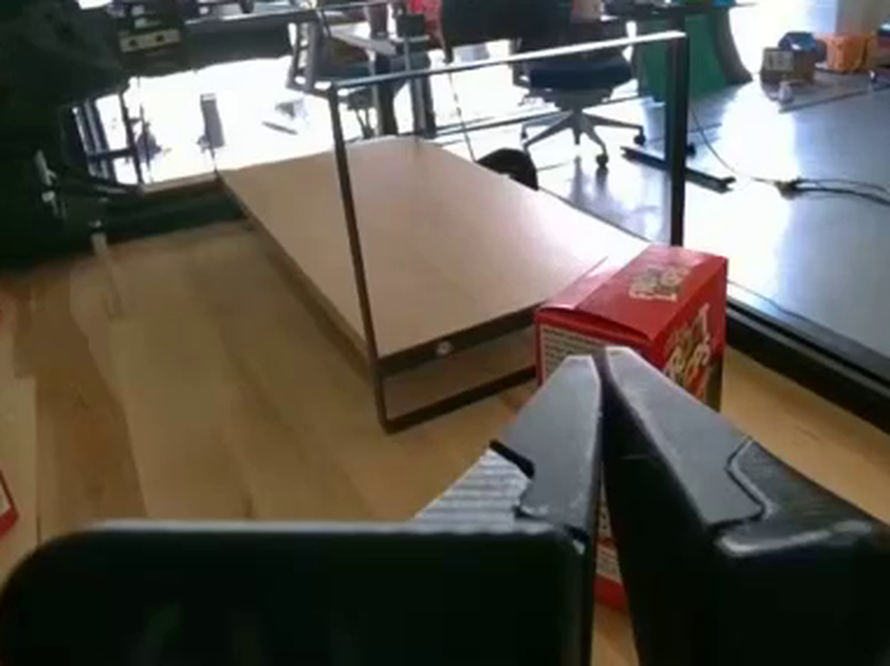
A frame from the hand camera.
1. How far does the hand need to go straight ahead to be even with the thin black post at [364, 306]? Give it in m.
Estimated 0.268 meters.
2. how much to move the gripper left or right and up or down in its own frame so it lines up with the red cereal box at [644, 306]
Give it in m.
Move 0.027 meters right and 0.051 meters down.
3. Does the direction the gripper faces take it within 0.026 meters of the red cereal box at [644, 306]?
nope
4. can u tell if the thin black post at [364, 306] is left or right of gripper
Left.
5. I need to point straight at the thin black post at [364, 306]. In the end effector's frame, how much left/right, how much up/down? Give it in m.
It's 0.100 meters left and 0.115 meters down.
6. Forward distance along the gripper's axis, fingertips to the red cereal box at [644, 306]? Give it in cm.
Something like 13.3 centimeters.
